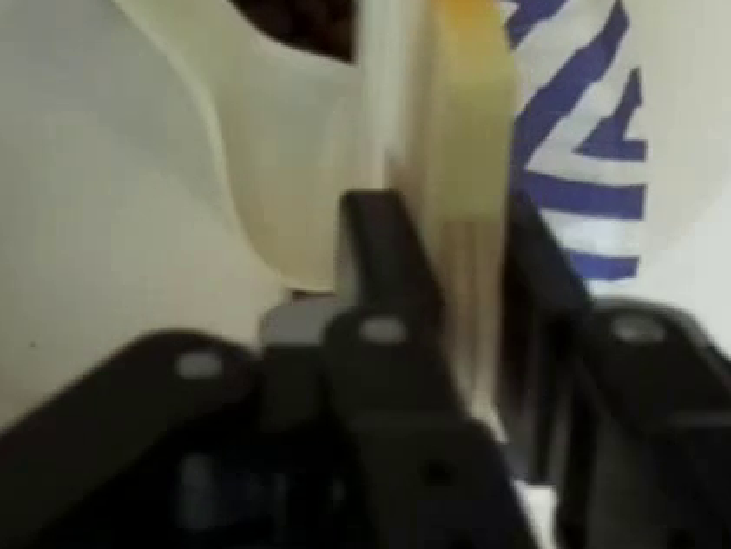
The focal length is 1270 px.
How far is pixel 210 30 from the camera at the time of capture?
17.8cm

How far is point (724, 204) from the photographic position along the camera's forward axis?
0.910 ft

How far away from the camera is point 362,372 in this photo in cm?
12.2

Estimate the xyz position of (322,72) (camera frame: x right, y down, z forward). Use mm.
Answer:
(-7, -31, 194)

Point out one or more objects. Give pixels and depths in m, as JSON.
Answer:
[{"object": "block", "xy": [469, 99], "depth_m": 0.149}]

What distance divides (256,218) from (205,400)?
9.7cm

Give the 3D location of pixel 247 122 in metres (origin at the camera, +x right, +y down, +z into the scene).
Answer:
(-0.018, -0.023, 0.192)

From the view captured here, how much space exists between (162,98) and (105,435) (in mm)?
105

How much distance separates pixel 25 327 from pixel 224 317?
3.5 centimetres

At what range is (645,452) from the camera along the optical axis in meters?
0.113

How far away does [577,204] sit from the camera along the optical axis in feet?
0.705

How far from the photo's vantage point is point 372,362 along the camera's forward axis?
12.4 cm

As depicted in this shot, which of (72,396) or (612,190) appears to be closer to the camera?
(72,396)

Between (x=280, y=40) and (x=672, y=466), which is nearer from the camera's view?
(x=672, y=466)

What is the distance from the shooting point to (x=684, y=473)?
104 millimetres

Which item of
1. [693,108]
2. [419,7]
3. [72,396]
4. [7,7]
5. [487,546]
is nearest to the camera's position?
[487,546]

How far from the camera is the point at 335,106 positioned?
0.199 meters

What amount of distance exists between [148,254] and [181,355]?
9.2 cm
